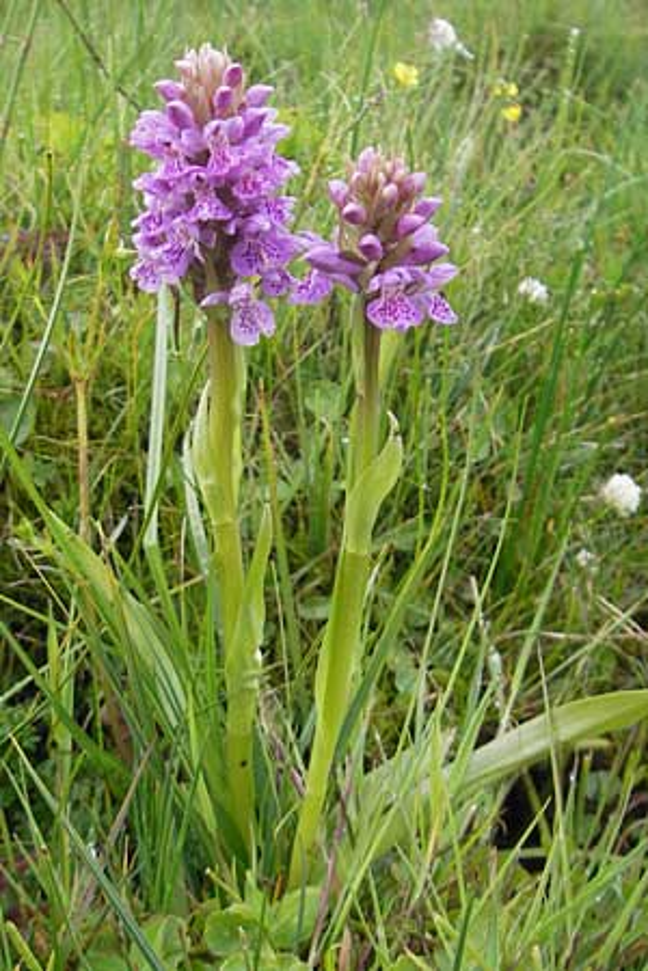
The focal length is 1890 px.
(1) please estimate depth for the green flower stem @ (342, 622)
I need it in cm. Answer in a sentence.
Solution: I'd say 47.6 cm.
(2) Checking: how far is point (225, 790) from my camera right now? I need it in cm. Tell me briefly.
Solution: About 51.0 cm.
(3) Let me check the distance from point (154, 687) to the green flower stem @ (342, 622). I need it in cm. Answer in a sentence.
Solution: They're about 5.8 cm apart.
